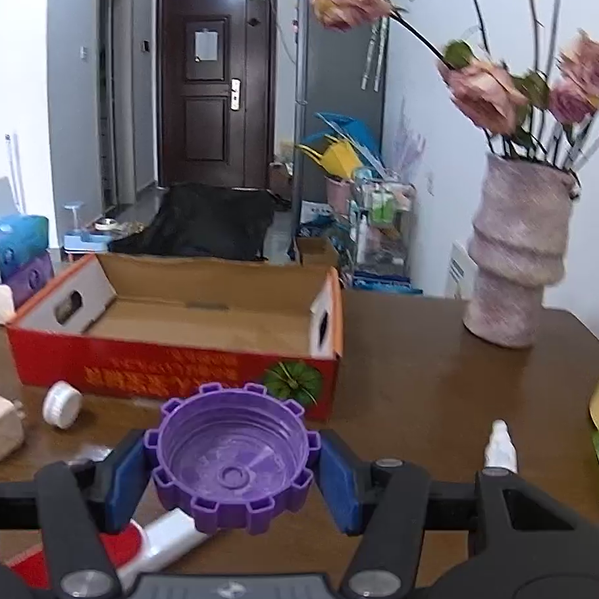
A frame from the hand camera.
If the robot visits the white round lid first and then the small white dropper bottle @ (499, 442), which way does it travel between them, right or left?
[1] right [2] left
1
Which way should the gripper drift, left or right, to bump into the white round lid?
[1] left [2] right
1
A curtain is lowered over the photo from its top edge. Which of the vase or the purple cap @ (235, 465) gets covered first?
[1] the vase [2] the purple cap
1
Does dragging the vase leftward take it away from the middle of the image?
[1] no [2] yes
1
In 'the white round lid is ___ the camera than the purple cap @ (235, 465)', which phrase, farther from or closer to, would make the sentence right?
[1] closer to [2] farther from
2
If I tell you to grab whichever is farther left in the image, which do you take, the purple cap @ (235, 465) or the vase?
[1] the vase [2] the purple cap
2
